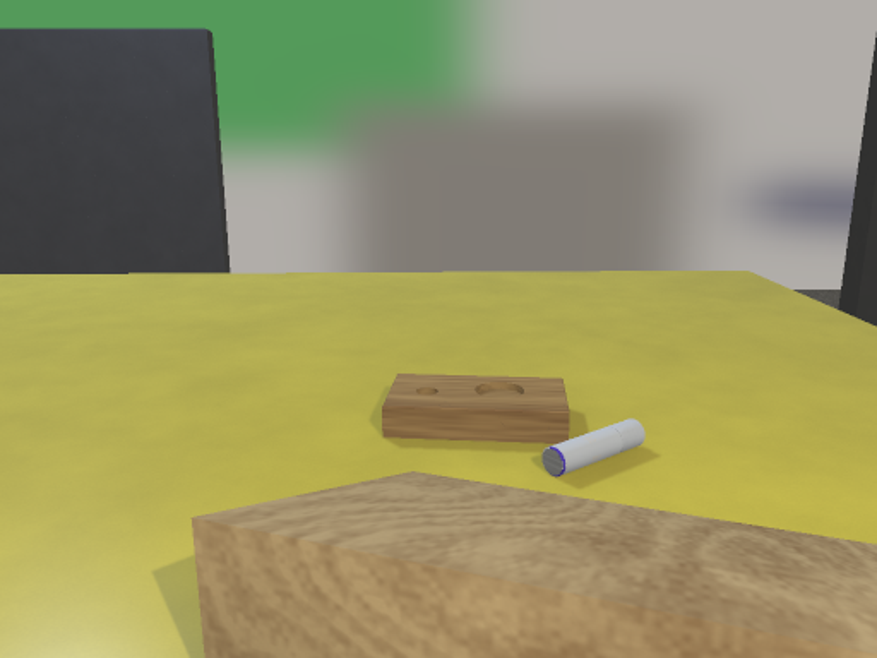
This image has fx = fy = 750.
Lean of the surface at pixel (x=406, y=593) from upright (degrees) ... 0
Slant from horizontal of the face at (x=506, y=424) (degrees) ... 90
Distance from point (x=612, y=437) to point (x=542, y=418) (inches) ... 1.1
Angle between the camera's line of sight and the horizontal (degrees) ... 15
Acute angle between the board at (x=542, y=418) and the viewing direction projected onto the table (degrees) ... 85
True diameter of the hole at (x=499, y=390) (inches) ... 0.8
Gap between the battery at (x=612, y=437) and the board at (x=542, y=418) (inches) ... 0.4
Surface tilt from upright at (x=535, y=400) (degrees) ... 90
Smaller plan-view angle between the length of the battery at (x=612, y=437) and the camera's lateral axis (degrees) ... 37
